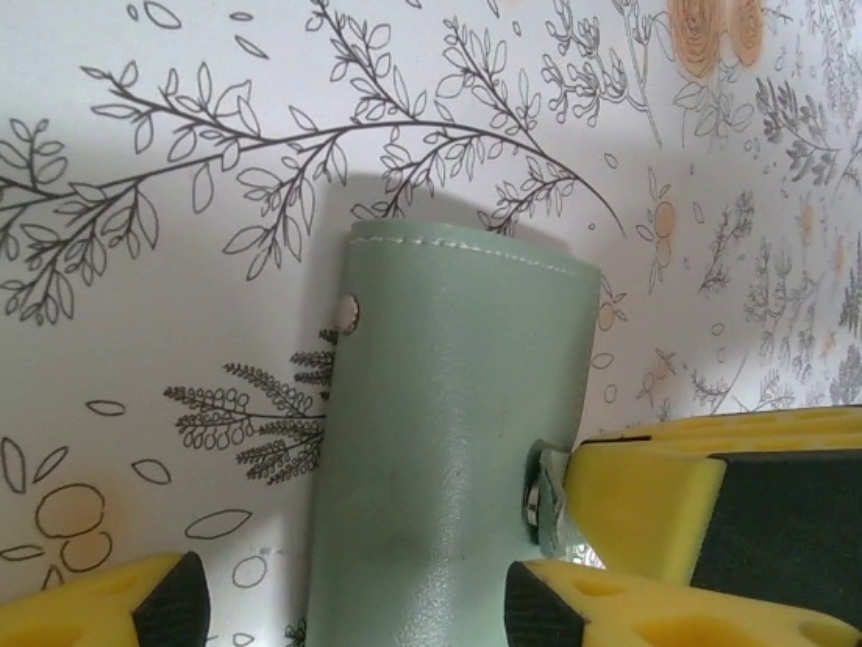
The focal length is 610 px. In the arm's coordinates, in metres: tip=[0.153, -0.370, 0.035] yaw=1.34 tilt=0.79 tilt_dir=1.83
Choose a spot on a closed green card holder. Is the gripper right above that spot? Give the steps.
Closed green card holder: pixel (456, 450)
Going straight down, the gripper lands at: (328, 553)
Gap right in the picture ≈ 0.021 m
Gap up in the picture ≈ 0.016 m
Picture right, in the arm's axes = (cos(yaw), sin(yaw)) = (cos(1.34), sin(1.34)) = (0.229, 0.973)
Picture up, in the arm's axes = (-sin(yaw), cos(yaw)) = (-0.973, 0.229)
Move = gap right · picture right + gap up · picture up = 0.021 · (0.229, 0.973) + 0.016 · (-0.973, 0.229) = (-0.011, 0.024) m
Goal = tip + move = (0.153, -0.370) + (-0.011, 0.024) = (0.142, -0.346) m
Length of the move = √((-0.011)² + 0.024²) = 0.026 m
Lined up (within 0.02 m)? 0.026 ≥ 0.02, so no
